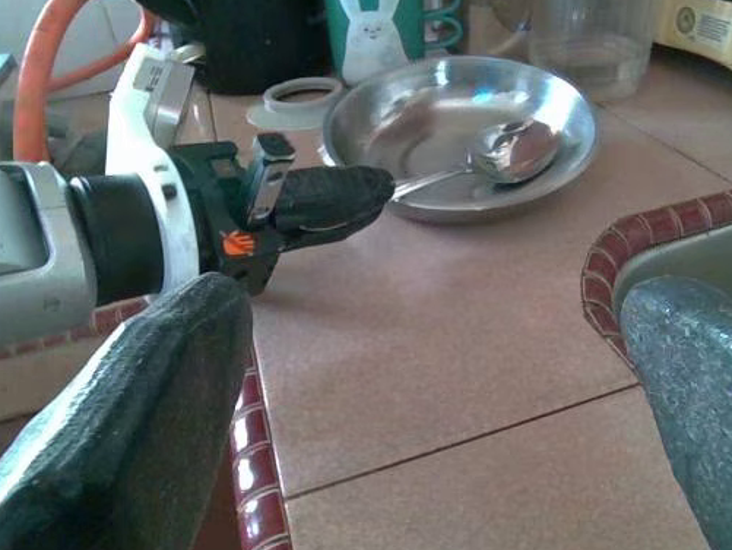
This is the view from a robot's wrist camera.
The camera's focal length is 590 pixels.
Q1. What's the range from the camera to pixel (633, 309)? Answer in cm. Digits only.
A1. 9.5

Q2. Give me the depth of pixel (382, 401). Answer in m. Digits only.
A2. 0.232

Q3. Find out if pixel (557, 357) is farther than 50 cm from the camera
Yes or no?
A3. no

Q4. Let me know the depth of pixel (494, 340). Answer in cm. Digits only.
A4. 25.1

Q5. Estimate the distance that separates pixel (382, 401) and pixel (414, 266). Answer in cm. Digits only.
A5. 8.6

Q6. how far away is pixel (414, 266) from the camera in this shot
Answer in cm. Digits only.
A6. 29.7

